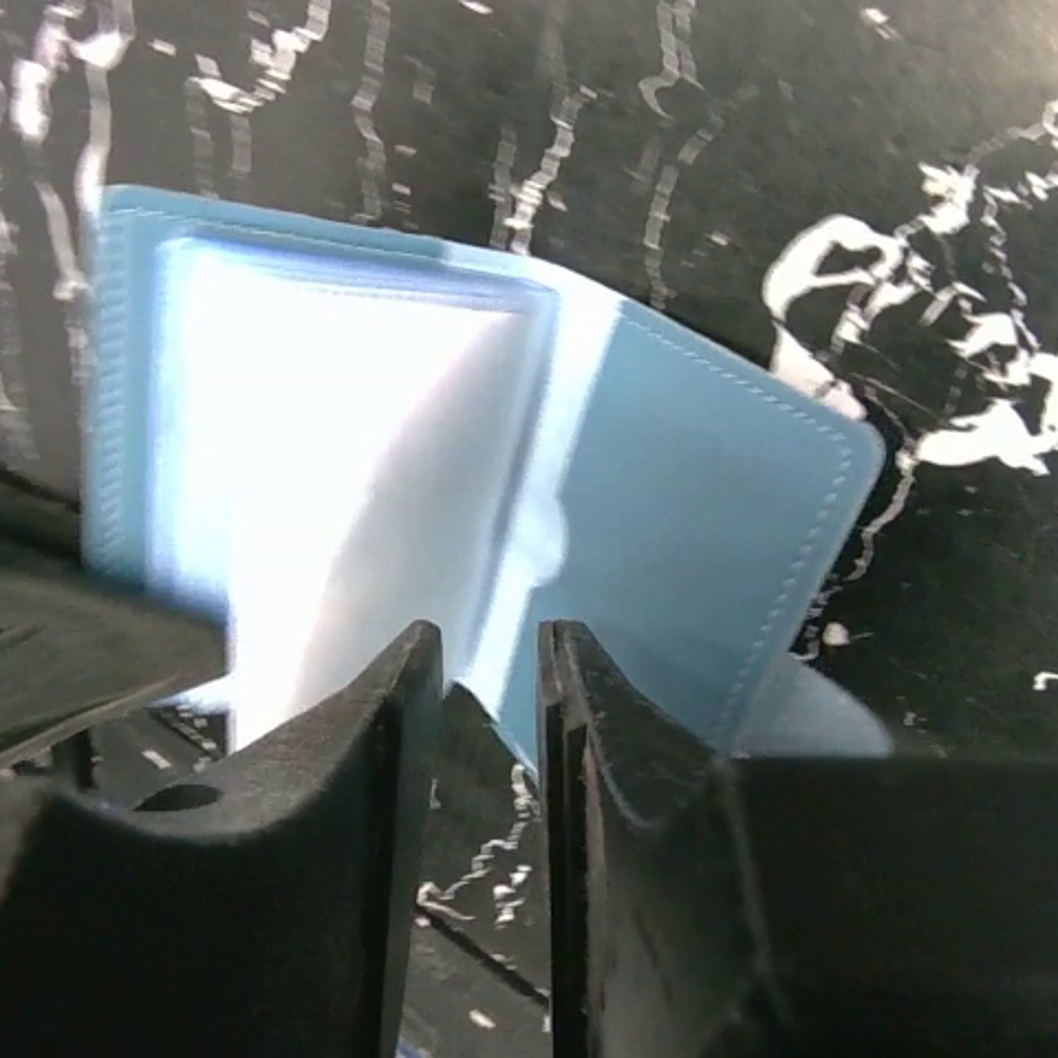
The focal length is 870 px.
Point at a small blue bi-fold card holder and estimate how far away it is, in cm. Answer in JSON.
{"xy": [360, 430], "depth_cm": 15.4}
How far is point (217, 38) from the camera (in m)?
0.191
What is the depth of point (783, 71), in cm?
13.6
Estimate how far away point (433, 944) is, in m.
0.268
